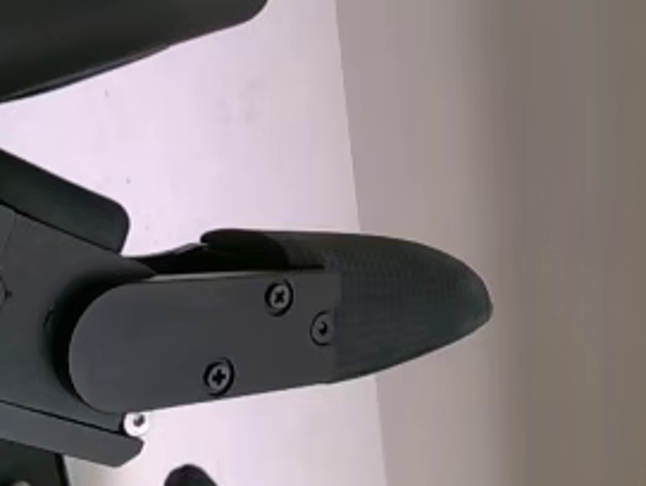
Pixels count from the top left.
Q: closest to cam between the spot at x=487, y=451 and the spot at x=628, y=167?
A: the spot at x=628, y=167
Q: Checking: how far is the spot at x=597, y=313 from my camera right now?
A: roughly 564 mm
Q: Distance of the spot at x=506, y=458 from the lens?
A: roughly 610 mm
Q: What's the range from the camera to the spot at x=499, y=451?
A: roughly 608 mm
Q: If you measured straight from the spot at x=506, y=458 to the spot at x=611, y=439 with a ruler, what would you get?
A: roughly 63 mm
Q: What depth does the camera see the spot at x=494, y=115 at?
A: roughly 529 mm
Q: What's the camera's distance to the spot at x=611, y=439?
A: roughly 593 mm
